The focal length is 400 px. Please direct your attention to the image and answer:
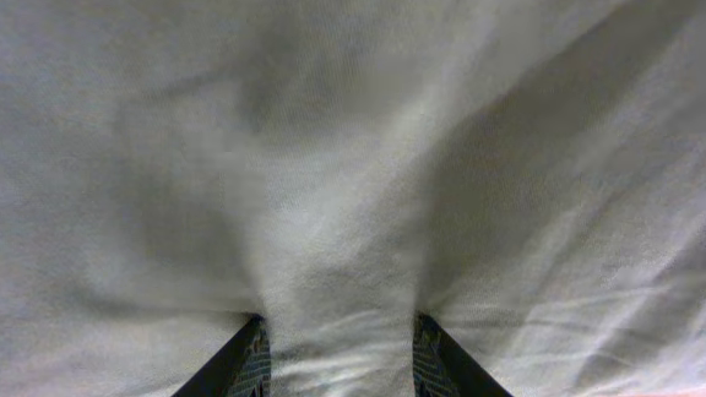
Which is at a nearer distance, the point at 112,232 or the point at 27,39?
the point at 27,39

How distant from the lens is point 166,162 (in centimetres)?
8.7

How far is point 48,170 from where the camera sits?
0.081 m

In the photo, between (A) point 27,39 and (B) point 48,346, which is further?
(B) point 48,346

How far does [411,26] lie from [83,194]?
7.9 cm

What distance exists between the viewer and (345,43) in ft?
0.273

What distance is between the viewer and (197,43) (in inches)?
3.04

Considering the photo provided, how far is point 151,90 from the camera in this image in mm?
79

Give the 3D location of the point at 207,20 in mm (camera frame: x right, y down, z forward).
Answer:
(-28, -35, 76)

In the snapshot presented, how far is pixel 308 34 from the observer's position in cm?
8.1

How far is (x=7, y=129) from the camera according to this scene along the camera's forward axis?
0.075m

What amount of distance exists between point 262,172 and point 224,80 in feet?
0.073

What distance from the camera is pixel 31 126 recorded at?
3.00 inches

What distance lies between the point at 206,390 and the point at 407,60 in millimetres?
73

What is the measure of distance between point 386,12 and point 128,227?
0.245 feet

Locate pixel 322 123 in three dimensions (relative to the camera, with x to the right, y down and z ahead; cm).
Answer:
(-0.7, -1.7, 9.1)

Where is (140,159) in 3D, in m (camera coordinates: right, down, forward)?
(-0.046, -0.008, 0.085)

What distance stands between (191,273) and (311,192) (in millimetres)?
38

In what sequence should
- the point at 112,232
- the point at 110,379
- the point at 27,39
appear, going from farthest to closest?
1. the point at 110,379
2. the point at 112,232
3. the point at 27,39

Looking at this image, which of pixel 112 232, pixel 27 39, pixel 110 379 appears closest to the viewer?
pixel 27 39

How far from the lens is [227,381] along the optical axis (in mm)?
65

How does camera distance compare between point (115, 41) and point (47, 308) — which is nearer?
point (115, 41)

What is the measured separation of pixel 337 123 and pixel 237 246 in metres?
0.041
